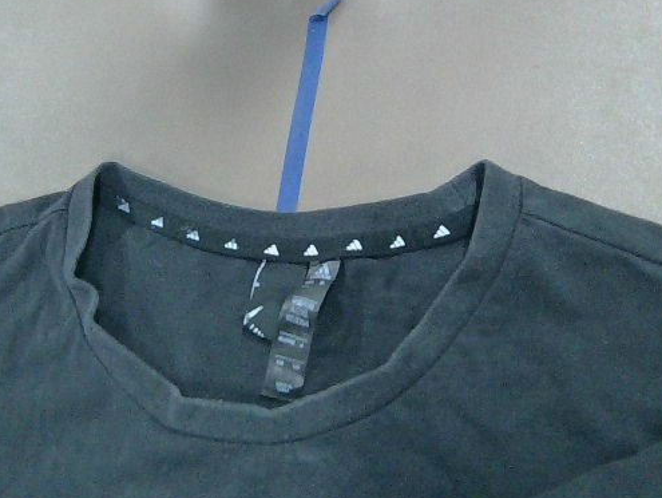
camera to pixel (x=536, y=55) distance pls Approximately 0.287 m
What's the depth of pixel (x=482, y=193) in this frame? Approximately 0.259 m
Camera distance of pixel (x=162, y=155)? Approximately 0.309 m
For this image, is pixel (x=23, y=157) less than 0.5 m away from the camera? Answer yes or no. Yes
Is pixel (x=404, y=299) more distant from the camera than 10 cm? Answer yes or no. Yes
